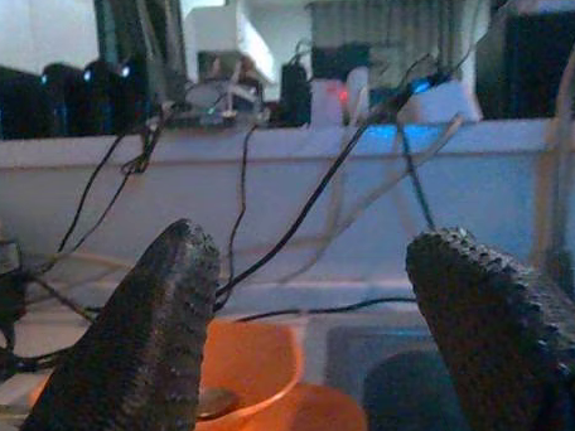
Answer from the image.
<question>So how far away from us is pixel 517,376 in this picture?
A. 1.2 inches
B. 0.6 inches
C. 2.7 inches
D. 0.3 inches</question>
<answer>C</answer>
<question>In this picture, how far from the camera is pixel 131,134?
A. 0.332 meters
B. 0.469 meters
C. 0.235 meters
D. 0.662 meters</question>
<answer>D</answer>
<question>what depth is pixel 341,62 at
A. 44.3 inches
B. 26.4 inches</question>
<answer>B</answer>
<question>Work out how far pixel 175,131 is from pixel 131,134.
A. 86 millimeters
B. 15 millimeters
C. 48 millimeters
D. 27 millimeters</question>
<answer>A</answer>
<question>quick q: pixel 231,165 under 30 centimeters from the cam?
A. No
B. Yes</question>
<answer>A</answer>
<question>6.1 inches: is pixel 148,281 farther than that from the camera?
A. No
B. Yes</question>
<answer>A</answer>
